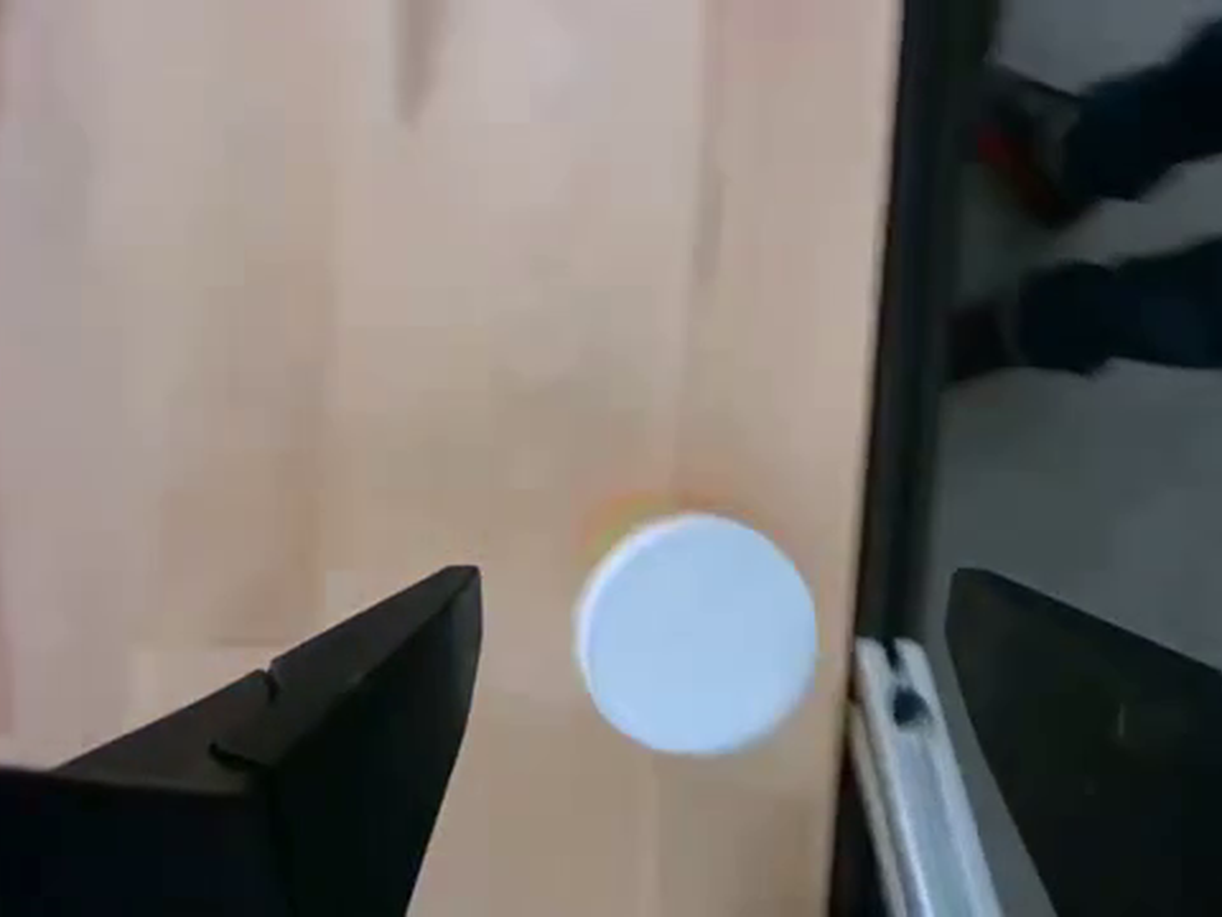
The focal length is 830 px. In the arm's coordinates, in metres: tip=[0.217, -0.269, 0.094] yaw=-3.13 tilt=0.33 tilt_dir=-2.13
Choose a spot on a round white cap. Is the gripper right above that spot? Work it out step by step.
Round white cap: at (693, 632)
Where the gripper would land: (660, 540)
Offset right in the picture ≈ 0.007 m
Offset up in the picture ≈ -0.019 m
Picture right, in the arm's axes = (cos(yaw), sin(yaw)) = (cos(-3.13), sin(-3.13)) = (-1.000, -0.012)
Picture up, in the arm's axes = (-sin(yaw), cos(yaw)) = (0.012, -1.000)
Move = offset right × picture right + offset up × picture up = 0.007 × (-1.000, -0.012) + (-0.019) × (0.012, -1.000) = (-0.007, 0.019) m
New position = tip + move = (0.217, -0.269) + (-0.007, 0.019) = (0.210, -0.250) m
Length of the move = √((-0.007)² + 0.019²) = 0.02025 m
Lined up (within 0.02 m)? 0.02025 ≥ 0.02, so no
